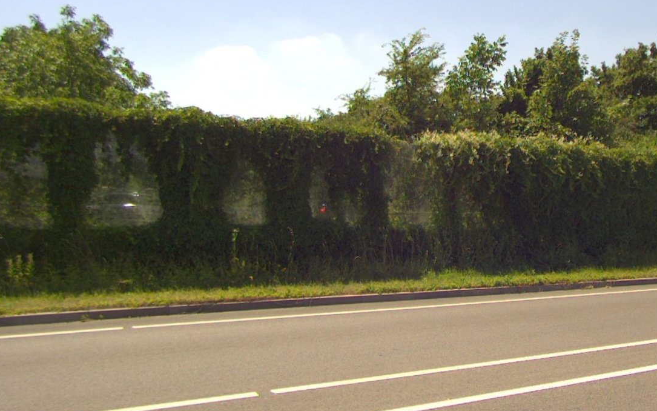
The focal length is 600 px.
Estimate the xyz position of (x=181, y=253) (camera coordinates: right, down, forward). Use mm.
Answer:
(-2732, 872, 11943)

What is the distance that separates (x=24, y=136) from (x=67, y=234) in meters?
1.77

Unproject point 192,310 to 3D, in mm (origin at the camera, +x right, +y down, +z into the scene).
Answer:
(-1887, 1433, 8921)

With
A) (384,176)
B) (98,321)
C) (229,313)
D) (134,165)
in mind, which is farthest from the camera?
(384,176)

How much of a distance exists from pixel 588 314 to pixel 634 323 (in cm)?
81

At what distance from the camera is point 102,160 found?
472 inches

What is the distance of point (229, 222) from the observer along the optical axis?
11838mm

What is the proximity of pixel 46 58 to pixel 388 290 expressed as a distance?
71.4ft

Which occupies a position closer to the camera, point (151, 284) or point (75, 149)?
point (151, 284)

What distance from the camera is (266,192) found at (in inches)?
500

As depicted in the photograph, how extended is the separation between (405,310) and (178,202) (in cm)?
538

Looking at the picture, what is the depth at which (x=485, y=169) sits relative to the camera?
14.3 m

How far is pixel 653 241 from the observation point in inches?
647

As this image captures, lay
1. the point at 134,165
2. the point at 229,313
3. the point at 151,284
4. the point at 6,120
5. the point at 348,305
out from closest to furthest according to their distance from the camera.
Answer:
the point at 229,313, the point at 348,305, the point at 151,284, the point at 6,120, the point at 134,165

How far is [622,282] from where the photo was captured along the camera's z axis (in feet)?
38.6

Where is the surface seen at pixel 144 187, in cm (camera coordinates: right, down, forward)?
(-348, -34, 1228)

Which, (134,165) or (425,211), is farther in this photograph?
(425,211)

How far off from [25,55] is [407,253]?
67.7ft

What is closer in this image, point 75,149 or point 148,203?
point 75,149

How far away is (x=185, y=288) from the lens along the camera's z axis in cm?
986

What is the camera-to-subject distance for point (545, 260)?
45.2 feet

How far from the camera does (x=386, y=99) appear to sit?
2057 cm

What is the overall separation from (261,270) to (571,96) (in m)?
13.4
